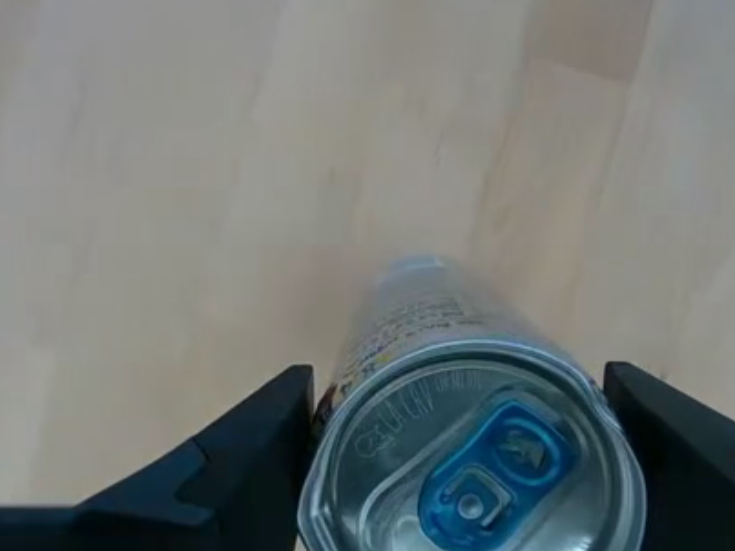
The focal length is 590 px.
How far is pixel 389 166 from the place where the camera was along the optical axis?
23.3 cm

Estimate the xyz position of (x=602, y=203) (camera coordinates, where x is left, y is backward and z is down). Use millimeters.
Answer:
(-95, -235, -29)

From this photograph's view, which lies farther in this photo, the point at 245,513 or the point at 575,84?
the point at 575,84

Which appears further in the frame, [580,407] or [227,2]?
[227,2]

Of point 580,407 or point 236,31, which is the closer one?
point 580,407

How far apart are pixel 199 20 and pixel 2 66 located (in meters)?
0.077

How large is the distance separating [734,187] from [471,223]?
0.109m

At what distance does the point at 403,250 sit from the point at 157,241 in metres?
0.096

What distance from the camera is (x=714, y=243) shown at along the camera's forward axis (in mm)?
236

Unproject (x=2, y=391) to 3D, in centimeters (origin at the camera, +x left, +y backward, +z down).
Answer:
(14.1, -22.8, 4.5)

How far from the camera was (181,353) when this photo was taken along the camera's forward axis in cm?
23.0

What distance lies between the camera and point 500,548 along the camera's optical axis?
82 millimetres

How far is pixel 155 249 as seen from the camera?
230 mm

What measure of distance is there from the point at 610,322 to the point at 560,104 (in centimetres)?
8.9

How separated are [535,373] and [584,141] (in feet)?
0.583

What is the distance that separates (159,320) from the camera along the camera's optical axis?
0.230 m

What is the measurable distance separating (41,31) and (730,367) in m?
0.304

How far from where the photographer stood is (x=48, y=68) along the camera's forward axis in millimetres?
230

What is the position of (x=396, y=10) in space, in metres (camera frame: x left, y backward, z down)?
(-0.012, -0.234, -0.105)

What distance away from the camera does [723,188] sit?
0.775 feet

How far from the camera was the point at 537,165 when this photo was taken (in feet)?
0.769
